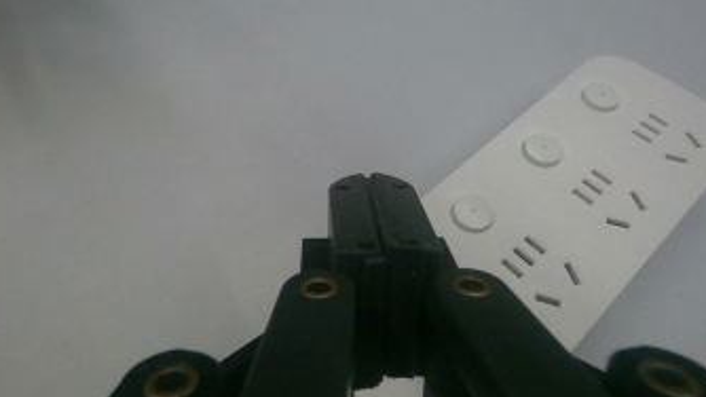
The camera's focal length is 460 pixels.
The real width of the round button is roughly 1.5 cm.
The distance from the camera to the round button is 16.0 cm.
